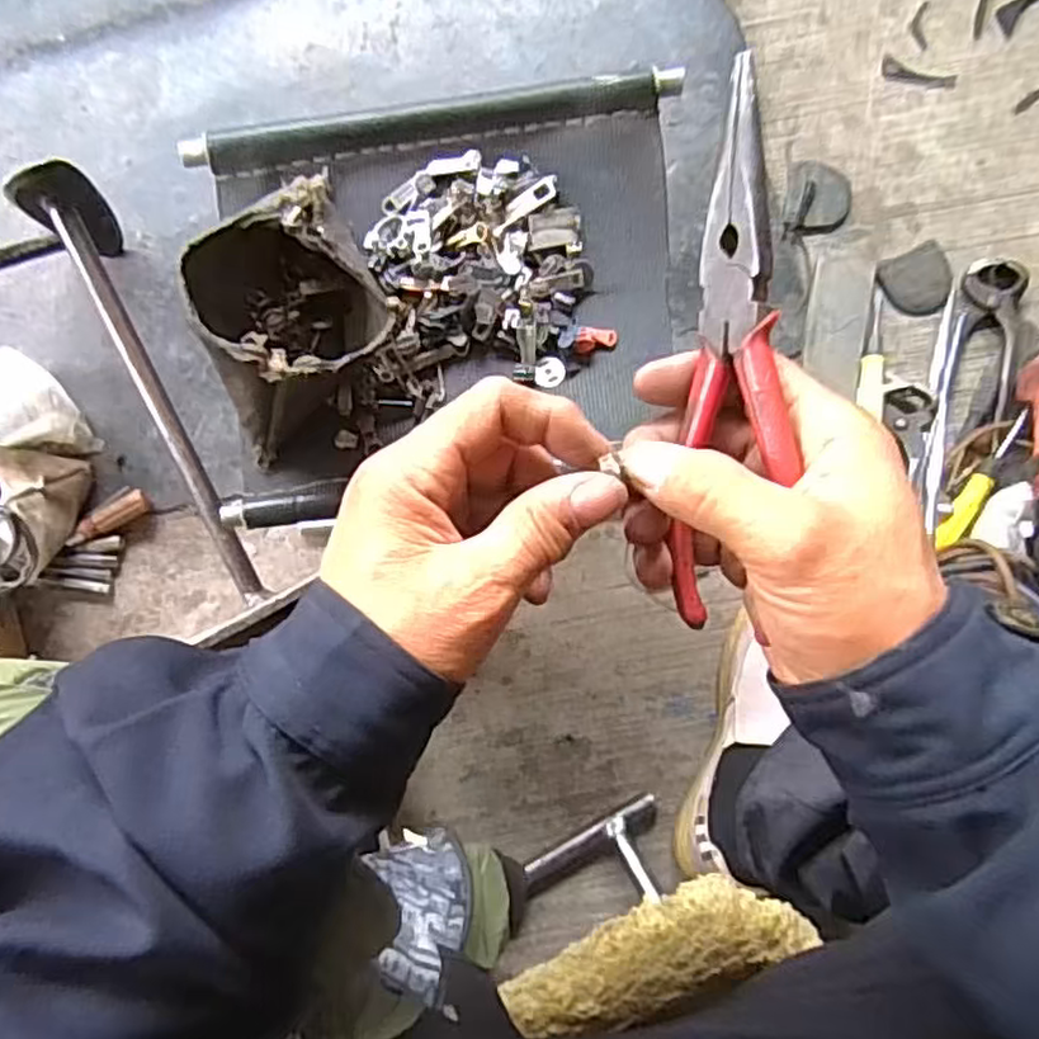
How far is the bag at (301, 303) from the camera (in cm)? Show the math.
Endpoints: (238, 214), (332, 403)
True span ≈ 11.8 cm
Span in pixels = √((332 - 238)² + (403 - 214)²) = 211 px
Focal length ≈ 820 px
Distance from the camera = focal length · true span / span in pixels = 820 · 11.8 / 211 = 45.9 cm
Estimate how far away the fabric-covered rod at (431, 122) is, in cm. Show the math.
Endpoints: (180, 160), (682, 90)
True span ≈ 29.1 cm
Span in pixels = √((682 - 180)² + (160 - 90)²) = 507 px
Distance from the camera = focal length · true span / span in pixels = 820 · 29.1 / 507 = 47.1 cm
